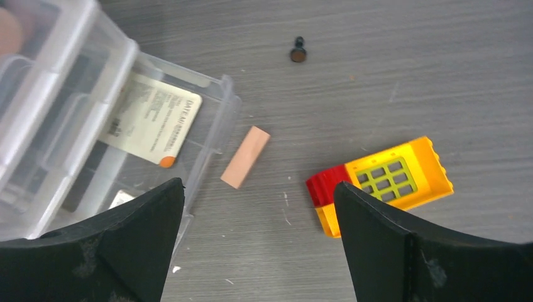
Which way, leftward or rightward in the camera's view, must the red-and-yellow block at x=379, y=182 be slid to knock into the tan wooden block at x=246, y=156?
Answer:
Leftward
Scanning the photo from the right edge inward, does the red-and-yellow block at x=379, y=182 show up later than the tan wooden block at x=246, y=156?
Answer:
No
